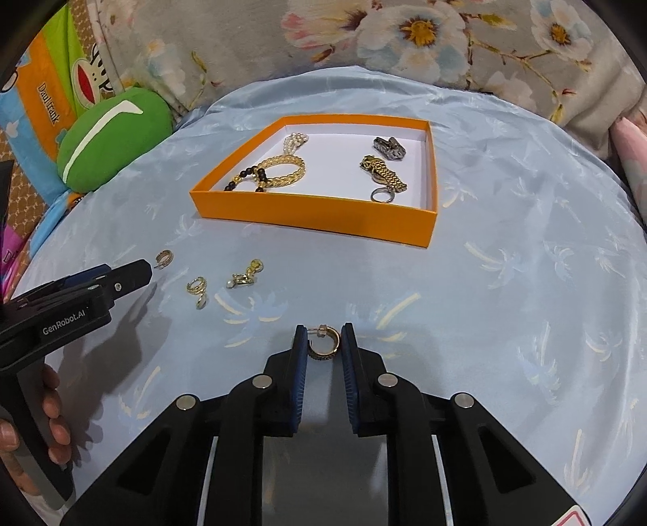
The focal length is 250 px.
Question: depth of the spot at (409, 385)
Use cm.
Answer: The camera is 7.4 centimeters from the spot at (409, 385).

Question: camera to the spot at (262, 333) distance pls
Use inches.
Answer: Its depth is about 5.4 inches.

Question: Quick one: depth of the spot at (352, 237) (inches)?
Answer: It's about 7.1 inches away.

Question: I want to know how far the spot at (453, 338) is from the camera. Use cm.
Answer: 12.1 centimeters or so.

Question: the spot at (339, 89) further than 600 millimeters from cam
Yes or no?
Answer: No.

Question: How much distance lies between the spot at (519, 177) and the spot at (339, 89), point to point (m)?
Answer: Straight line: 0.321 meters.

